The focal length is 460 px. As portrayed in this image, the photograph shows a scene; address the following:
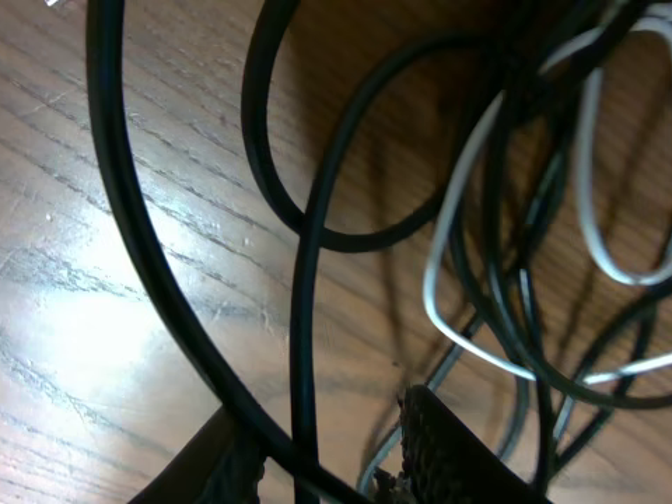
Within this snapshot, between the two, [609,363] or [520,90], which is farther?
[609,363]

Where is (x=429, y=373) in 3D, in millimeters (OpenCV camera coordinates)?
(35, 45, 170)

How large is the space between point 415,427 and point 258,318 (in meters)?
0.084

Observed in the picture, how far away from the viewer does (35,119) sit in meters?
0.119

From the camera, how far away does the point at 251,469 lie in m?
0.084

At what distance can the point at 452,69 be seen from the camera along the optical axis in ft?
0.415

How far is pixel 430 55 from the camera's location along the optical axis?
0.123 meters

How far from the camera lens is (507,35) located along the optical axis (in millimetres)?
120

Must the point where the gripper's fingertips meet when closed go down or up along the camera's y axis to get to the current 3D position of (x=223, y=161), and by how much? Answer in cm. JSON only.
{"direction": "up", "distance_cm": 6.0}

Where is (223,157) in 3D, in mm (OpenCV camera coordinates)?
(-32, -27, 129)

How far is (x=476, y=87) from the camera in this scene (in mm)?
126

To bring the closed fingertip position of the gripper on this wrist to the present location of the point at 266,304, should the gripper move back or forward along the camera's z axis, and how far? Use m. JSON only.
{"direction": "forward", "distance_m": 0.055}

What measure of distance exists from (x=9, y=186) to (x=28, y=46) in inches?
1.52

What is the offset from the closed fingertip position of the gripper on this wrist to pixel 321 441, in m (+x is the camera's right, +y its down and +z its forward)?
(-0.003, 0.041, 0.083)

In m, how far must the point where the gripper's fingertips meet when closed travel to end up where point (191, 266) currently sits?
0.069

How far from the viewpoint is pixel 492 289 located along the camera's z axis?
13.7 centimetres

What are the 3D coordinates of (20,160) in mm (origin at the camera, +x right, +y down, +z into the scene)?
(-87, -25, 122)

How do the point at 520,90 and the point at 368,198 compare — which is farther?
the point at 368,198

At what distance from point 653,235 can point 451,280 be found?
7.1 cm

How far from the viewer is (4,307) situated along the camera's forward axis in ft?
0.457

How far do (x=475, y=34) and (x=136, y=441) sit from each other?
17.7 cm

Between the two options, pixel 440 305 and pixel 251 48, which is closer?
pixel 251 48

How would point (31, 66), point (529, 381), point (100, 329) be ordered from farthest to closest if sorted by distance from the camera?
point (529, 381) → point (100, 329) → point (31, 66)

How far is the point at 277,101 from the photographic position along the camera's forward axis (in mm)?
124

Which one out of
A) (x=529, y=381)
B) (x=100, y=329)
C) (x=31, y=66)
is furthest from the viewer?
(x=529, y=381)

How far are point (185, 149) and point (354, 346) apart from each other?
0.086 metres

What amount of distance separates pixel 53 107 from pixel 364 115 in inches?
3.29
